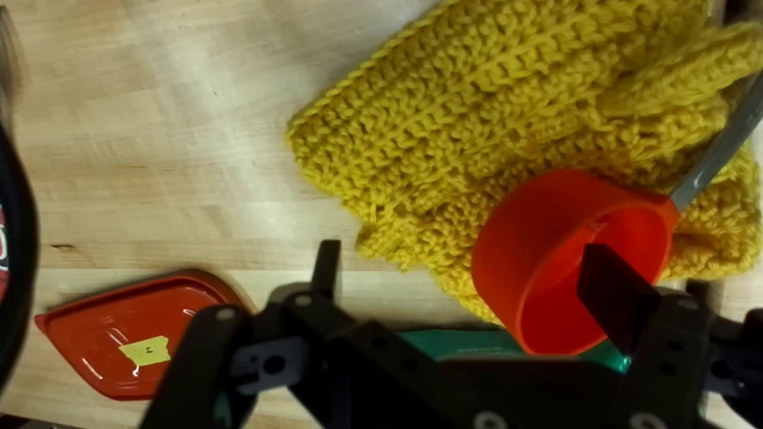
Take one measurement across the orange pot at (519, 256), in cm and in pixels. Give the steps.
Actual span ≈ 6.8 cm
Opposite edges: (504, 324), (626, 187)
Span in the image = √((626 - 504)² + (324 - 187)²) = 183 px
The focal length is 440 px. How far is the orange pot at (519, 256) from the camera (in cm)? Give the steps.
Depth = focal length × actual span / span in the image = 440 × 6.8 / 183 = 16.3 cm
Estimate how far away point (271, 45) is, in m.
0.232
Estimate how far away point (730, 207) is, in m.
0.163
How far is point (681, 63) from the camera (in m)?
0.127
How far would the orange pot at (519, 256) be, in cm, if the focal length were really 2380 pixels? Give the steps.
Depth = focal length × actual span / span in the image = 2380 × 6.8 / 183 = 88.4 cm
